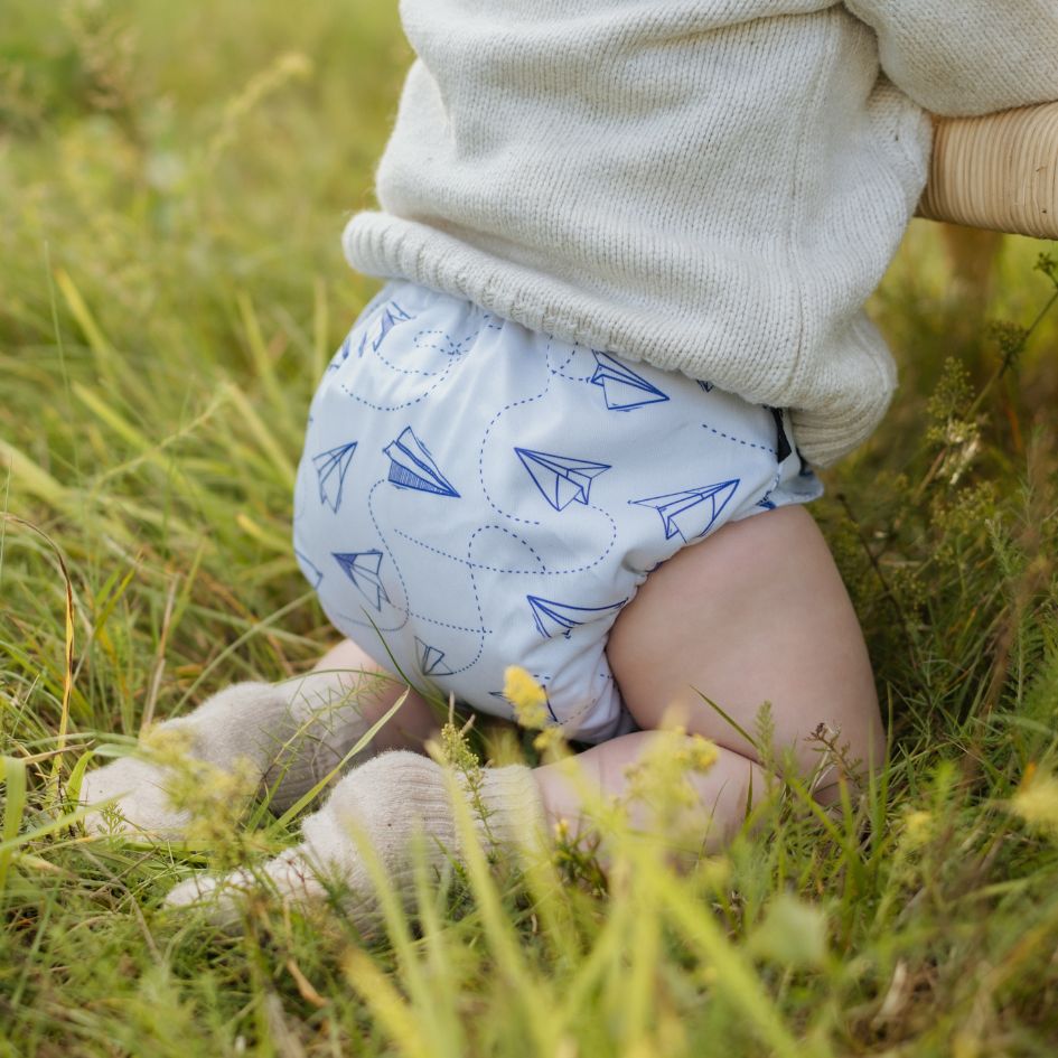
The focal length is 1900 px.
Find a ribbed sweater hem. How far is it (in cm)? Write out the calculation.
Location: (607, 325)
Opposite edges: (343, 235), (880, 419)
Span in the image = √((880 − 343)² + (419 − 235)²) = 568 px
Physical span ≈ 22.4 cm
Distance from the camera = focal length × physical span ÷ span in the image = 1900 × 22.4 ÷ 568 = 74.9 cm
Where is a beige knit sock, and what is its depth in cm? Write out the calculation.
Location: (387, 831)
Opposite edges: (166, 901), (535, 784)
Span in the image = √((535 − 166)² + (901 − 784)²) = 387 px
Physical span ≈ 14.2 cm
Distance from the camera = focal length × physical span ÷ span in the image = 1900 × 14.2 ÷ 387 = 69.7 cm
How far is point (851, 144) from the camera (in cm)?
74.9
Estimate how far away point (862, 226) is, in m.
0.740
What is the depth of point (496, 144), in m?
0.745
